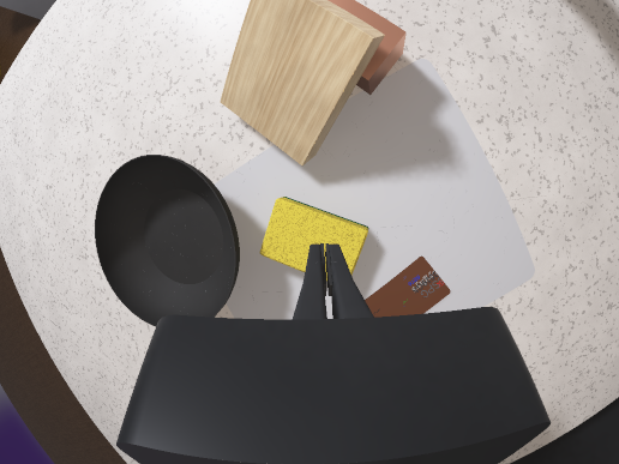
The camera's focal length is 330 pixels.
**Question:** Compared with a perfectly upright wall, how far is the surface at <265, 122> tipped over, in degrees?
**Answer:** about 55°

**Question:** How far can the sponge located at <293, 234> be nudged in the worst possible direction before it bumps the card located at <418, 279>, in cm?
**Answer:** about 3 cm

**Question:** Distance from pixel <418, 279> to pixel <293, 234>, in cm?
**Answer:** about 14 cm

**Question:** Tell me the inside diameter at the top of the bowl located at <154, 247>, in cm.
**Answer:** about 19 cm

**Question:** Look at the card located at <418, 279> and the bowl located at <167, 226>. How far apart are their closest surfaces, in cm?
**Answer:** about 13 cm

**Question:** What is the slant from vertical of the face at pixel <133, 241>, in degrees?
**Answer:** about 52°

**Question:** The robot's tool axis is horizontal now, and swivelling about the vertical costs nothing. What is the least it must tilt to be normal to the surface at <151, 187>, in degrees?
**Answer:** about 52°

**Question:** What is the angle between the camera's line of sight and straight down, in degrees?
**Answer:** about 16°

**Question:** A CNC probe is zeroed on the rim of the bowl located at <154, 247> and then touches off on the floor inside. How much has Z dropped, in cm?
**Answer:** about 5 cm

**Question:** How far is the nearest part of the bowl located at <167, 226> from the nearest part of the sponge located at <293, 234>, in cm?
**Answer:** about 2 cm

